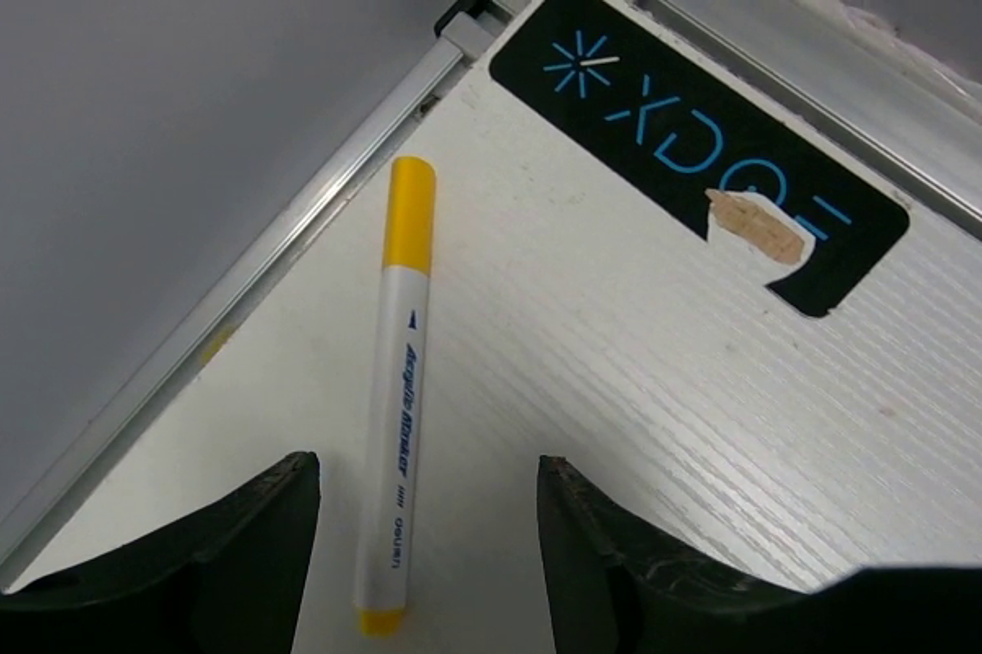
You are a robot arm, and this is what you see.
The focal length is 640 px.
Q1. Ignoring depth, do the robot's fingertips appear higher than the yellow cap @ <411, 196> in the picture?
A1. No.

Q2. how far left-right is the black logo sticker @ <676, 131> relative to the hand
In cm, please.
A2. right 6.4

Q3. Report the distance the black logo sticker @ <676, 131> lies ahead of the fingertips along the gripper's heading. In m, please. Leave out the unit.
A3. 0.078

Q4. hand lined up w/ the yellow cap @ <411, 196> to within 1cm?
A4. No.

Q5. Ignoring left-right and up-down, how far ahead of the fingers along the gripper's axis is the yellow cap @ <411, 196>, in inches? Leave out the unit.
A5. 2.7

